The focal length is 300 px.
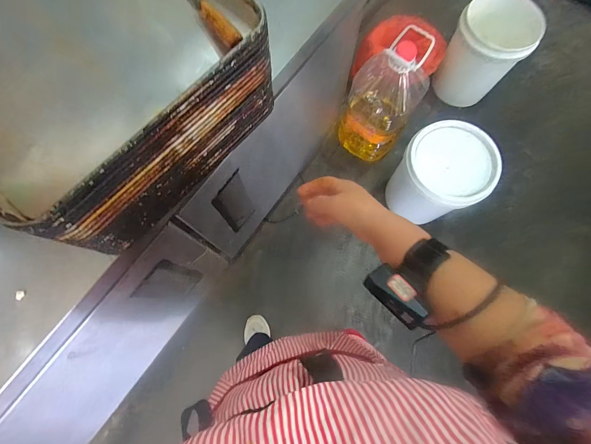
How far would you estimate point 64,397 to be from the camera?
656 millimetres

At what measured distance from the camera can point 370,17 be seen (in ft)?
5.618

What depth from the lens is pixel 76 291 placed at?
19.55 inches

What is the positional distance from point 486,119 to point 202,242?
1449mm

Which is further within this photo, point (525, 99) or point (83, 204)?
point (525, 99)

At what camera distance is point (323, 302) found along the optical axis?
1.278 metres

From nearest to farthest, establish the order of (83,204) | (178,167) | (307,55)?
(83,204) < (178,167) < (307,55)

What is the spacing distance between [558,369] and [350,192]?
25.7 centimetres

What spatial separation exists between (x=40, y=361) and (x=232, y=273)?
0.797m

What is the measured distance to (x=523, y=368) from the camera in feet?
0.814

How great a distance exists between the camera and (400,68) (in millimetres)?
997

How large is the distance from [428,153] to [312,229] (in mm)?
532

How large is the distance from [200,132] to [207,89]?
6.7cm

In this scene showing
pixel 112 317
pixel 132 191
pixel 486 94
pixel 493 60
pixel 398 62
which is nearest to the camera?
pixel 132 191

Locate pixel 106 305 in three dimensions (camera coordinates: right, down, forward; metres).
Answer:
(-0.358, 0.159, 0.574)

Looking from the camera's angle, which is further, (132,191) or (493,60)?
(493,60)

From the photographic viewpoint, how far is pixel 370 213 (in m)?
0.371

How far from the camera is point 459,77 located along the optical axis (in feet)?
4.363

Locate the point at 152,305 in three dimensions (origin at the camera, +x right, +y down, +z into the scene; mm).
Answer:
(-366, 215, 774)

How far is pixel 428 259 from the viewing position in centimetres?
33.0

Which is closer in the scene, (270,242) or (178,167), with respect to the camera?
(178,167)

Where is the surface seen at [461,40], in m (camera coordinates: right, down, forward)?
(0.680, -0.741, 1.248)

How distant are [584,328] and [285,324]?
120.2 cm
